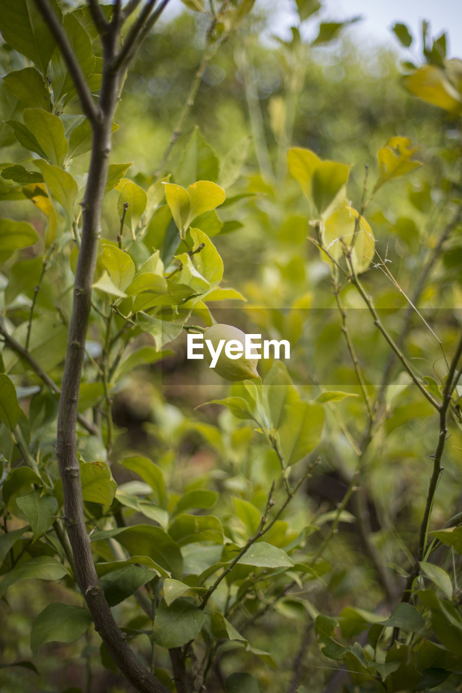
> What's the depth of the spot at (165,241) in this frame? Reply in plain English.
It's roughly 65.8 cm from the lens.
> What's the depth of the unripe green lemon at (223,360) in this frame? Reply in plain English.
It's roughly 49.0 cm from the lens.
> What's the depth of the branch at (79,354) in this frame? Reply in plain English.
It's roughly 46.8 cm from the lens.
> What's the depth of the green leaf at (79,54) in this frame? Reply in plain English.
It's roughly 51.3 cm from the lens.
